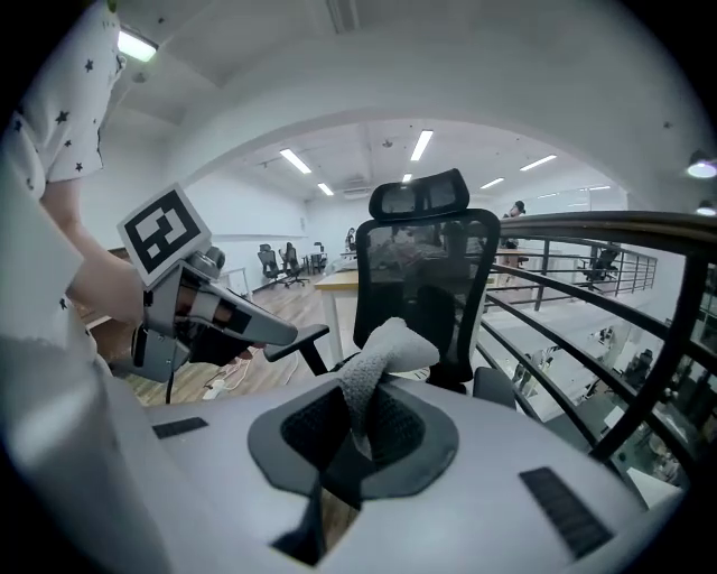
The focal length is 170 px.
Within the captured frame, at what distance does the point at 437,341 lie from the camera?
1.664 ft

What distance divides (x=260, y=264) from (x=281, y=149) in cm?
269.1

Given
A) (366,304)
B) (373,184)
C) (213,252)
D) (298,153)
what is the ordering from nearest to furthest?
(213,252)
(366,304)
(298,153)
(373,184)

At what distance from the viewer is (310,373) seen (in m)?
1.20

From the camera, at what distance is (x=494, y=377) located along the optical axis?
286 mm

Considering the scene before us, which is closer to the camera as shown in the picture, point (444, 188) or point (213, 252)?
point (213, 252)

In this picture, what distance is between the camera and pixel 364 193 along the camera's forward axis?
5.32 meters

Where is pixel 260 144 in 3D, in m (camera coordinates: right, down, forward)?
(-1.058, -1.538, 1.302)

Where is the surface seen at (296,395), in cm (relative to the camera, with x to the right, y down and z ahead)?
(-3.0, 5.0, 7.0)

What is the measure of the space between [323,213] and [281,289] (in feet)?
10.32

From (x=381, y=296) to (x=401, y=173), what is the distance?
17.727 ft

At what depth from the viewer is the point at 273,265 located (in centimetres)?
401.3

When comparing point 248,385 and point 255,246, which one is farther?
point 255,246

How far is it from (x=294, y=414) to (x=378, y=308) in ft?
1.91

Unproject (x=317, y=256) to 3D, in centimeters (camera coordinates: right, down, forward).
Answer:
(-144.0, -111.5, 550.6)

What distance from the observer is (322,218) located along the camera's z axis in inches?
218.25

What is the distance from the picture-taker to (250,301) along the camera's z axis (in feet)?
10.28

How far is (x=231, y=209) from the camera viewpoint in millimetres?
2847

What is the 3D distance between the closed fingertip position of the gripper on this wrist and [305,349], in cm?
50.8

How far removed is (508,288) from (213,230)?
4.65 meters

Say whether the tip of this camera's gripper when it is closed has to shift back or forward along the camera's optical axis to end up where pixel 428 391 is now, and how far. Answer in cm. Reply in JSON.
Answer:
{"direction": "back", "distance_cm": 3.3}

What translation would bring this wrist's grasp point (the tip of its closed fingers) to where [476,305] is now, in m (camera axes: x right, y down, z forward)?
(0.342, -0.007, 0.326)

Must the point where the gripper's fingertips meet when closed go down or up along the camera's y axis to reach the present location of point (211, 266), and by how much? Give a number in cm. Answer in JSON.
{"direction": "up", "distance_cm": 7.6}

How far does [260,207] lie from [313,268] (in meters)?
2.46

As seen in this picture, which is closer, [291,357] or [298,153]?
[291,357]

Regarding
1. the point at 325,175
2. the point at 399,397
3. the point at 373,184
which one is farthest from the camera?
the point at 373,184

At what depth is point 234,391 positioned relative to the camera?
3.199 ft
